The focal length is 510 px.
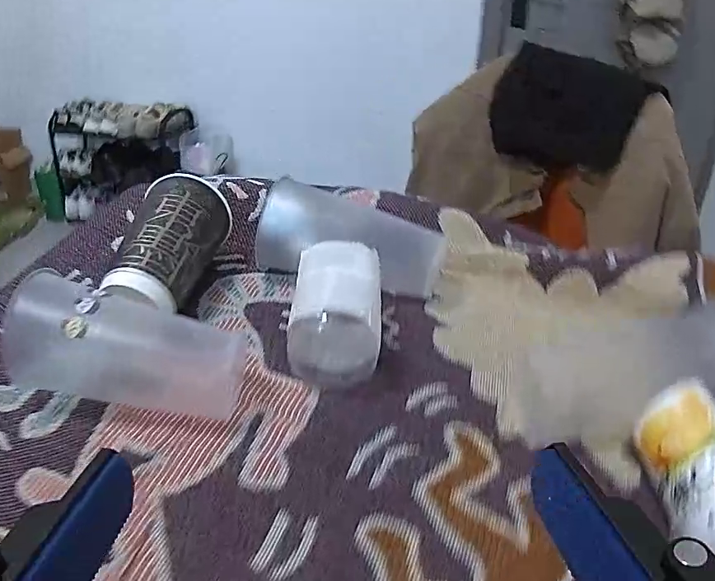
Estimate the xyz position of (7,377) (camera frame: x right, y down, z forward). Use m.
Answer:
(-0.265, 0.065, 0.315)

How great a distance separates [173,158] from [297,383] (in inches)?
66.39

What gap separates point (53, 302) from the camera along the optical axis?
0.923 feet

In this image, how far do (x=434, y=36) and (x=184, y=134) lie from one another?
3.252 feet

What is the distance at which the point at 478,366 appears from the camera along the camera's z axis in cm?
37.5

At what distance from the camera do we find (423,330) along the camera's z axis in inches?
15.98

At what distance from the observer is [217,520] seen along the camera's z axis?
25.5 centimetres

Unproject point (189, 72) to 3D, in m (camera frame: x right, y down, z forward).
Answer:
(-0.641, -0.852, 1.765)

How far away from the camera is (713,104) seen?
131.0cm

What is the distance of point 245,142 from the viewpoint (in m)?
1.884

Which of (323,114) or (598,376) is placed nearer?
(598,376)

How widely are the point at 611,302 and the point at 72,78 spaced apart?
7.597ft

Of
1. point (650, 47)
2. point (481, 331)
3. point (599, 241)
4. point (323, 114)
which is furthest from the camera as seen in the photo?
point (323, 114)

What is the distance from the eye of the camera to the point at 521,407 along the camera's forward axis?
1.098 feet

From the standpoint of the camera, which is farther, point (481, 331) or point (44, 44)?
point (44, 44)

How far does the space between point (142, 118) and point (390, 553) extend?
1798 mm

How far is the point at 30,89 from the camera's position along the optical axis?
196.8 cm

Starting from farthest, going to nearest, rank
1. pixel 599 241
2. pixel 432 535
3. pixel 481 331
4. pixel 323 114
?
pixel 323 114 > pixel 599 241 > pixel 481 331 > pixel 432 535

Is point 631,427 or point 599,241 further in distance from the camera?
point 599,241

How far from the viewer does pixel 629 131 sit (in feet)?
2.470

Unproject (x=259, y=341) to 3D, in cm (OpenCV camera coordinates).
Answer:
(-7.4, 3.9, 38.1)

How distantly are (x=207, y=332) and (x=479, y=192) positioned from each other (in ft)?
2.661

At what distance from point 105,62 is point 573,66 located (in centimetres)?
184.9
